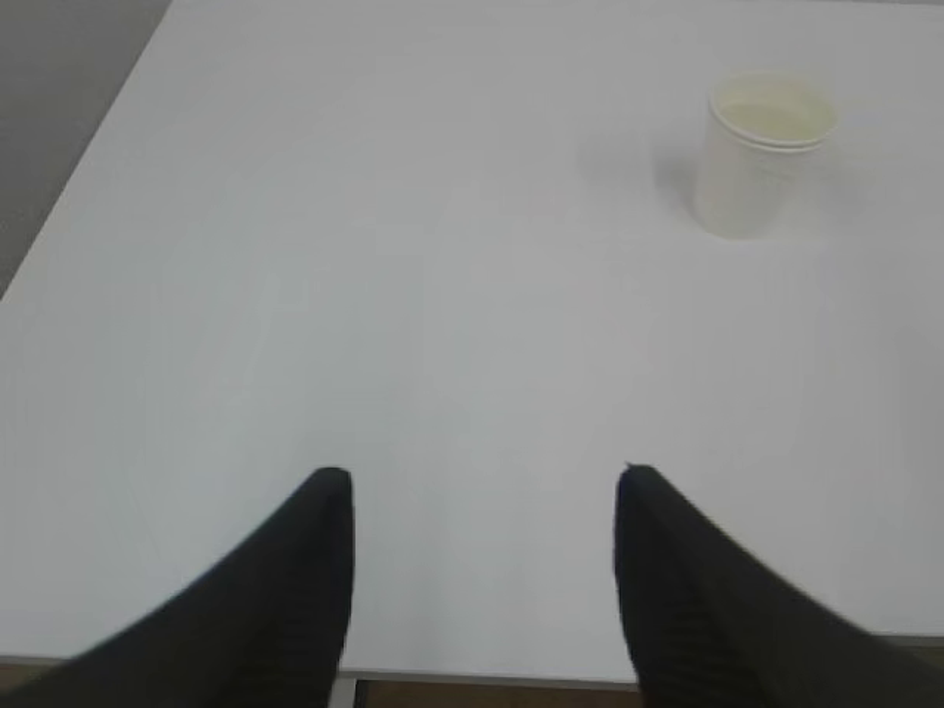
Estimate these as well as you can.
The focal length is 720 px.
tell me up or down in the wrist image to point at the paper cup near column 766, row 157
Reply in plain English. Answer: Should be up.
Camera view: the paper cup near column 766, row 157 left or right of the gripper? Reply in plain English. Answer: Looks like right.
